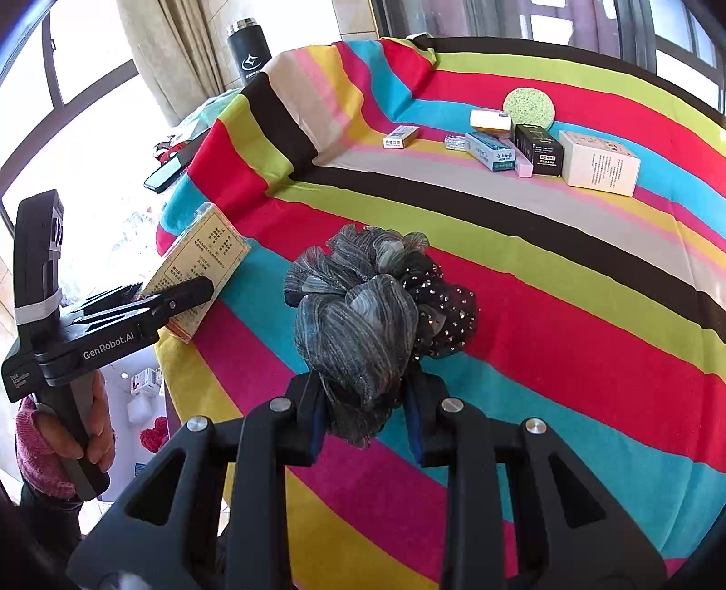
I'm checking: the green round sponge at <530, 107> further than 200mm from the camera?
Yes
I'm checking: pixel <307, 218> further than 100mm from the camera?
Yes
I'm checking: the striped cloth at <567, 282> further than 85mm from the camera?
Yes
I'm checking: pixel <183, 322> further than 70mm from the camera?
Yes
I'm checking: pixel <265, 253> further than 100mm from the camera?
Yes
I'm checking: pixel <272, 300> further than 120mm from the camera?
Yes
